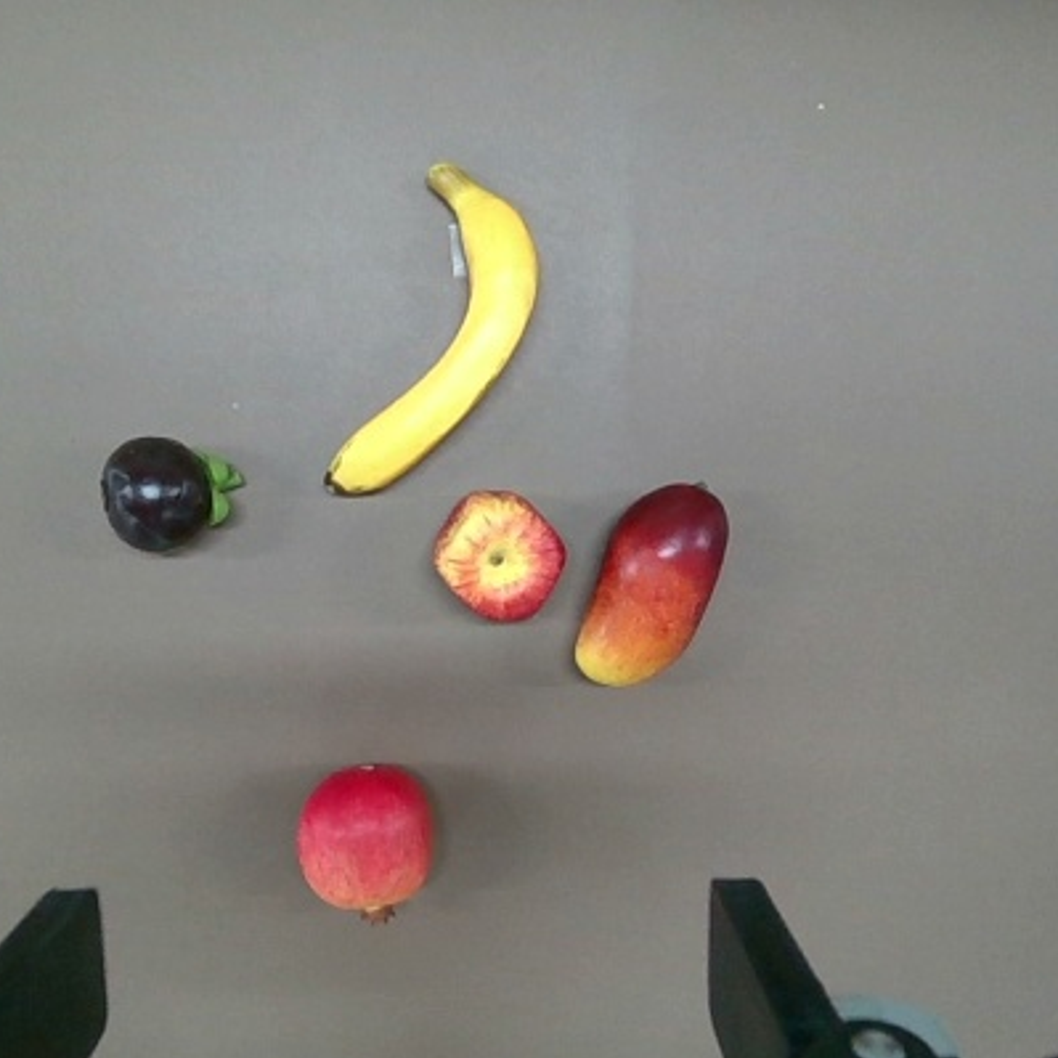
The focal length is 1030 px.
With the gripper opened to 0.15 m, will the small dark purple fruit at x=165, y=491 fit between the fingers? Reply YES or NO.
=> YES
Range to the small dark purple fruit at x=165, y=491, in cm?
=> 54.4 cm
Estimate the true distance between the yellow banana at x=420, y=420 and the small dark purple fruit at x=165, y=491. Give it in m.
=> 0.140 m
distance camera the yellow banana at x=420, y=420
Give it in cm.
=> 55.8 cm
